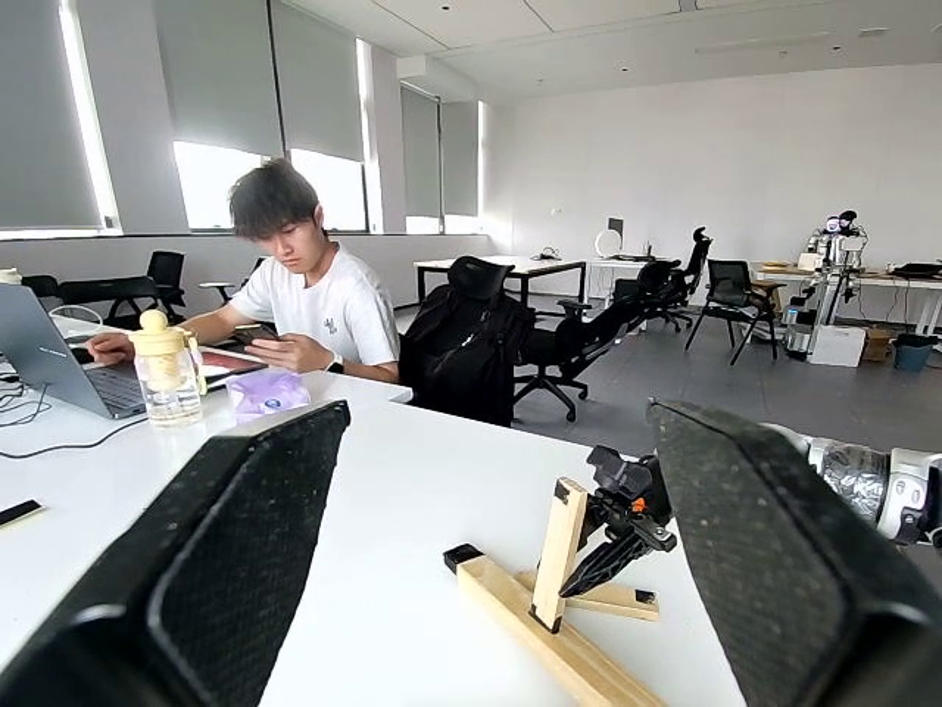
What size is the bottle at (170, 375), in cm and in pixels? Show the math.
Actual span: about 18.3 cm
Edge pixels: (156, 310), (181, 425)
Span in pixels = sqrt((181 - 156)^2 + (425 - 310)^2) = 118 px
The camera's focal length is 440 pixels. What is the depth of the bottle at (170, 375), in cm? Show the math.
Distance from the camera = focal length * actual span / span in pixels = 440 * 18.3 / 118 = 68.2 cm
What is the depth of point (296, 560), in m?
0.075
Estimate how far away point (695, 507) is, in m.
0.077
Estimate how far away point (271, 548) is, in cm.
6.8
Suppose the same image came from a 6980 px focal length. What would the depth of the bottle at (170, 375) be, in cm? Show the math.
Distance from the camera = focal length * actual span / span in pixels = 6980 * 18.3 / 118 = 1082.5 cm
